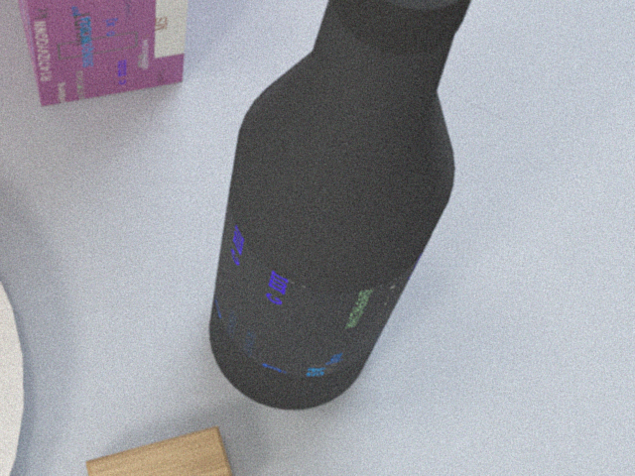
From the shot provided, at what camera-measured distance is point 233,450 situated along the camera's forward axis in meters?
0.450

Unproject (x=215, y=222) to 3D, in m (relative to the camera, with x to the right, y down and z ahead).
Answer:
(-0.038, -0.006, 0.485)

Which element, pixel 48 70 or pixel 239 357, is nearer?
pixel 239 357

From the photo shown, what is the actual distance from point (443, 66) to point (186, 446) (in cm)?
19.7

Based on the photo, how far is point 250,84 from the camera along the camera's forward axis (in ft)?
1.677

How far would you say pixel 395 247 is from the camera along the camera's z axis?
335 millimetres

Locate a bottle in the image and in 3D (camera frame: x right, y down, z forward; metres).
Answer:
[333,200], at (0.004, -0.009, 0.319)

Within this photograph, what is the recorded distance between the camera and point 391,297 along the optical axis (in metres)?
0.377

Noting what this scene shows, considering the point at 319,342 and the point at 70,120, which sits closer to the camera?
the point at 319,342

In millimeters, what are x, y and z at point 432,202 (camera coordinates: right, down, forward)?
(30, -9, 333)

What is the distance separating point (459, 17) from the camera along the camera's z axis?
26.7 centimetres

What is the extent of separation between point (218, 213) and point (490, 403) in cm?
12.4

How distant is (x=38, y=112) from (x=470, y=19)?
0.600 feet

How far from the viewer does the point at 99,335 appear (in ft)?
1.511

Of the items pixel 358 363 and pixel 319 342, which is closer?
pixel 319 342

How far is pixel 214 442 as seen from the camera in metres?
0.438

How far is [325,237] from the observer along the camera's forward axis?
0.328 m

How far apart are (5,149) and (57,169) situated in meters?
0.021
